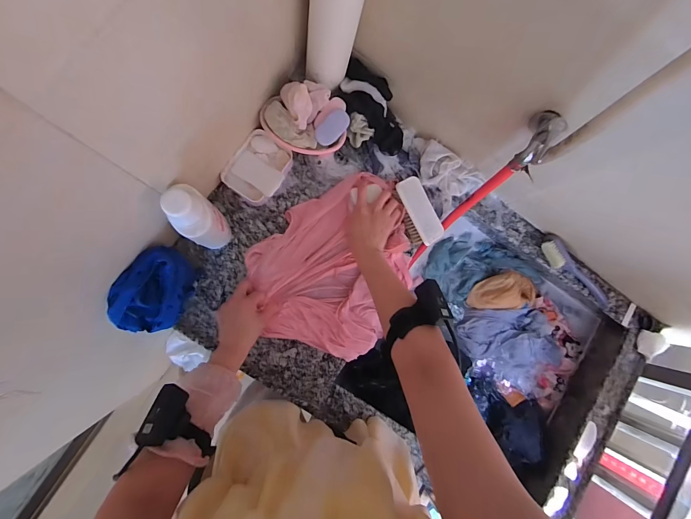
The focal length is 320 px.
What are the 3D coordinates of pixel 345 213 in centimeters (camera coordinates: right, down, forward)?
(0.1, -9.2, 64.9)

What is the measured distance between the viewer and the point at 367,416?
2.108 ft

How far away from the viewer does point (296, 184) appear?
0.65 m

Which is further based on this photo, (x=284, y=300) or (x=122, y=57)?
(x=284, y=300)

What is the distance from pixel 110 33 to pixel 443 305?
451mm

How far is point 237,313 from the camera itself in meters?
0.56

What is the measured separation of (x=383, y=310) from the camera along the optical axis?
533mm

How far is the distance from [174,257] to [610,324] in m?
1.00

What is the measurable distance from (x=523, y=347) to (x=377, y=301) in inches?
19.45

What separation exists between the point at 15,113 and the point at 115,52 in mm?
89

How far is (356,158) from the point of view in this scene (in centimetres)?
64.6

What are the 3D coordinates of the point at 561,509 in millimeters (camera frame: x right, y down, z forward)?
(467, 541, 703)

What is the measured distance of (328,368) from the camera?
0.64 metres

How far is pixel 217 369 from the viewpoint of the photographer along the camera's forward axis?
1.605ft

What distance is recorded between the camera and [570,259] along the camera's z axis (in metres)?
0.70

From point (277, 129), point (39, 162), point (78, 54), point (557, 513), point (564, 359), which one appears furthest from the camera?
point (564, 359)

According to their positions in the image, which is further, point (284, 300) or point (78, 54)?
point (284, 300)

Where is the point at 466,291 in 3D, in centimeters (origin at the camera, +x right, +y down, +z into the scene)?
(30.9, 8.0, 82.6)

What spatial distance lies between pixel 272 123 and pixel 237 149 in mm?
84

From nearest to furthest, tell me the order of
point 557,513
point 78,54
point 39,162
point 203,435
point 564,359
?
point 78,54
point 39,162
point 203,435
point 557,513
point 564,359

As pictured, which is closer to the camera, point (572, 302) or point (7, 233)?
point (7, 233)

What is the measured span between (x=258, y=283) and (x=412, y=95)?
460 mm

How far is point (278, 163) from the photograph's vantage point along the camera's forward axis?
0.64 meters
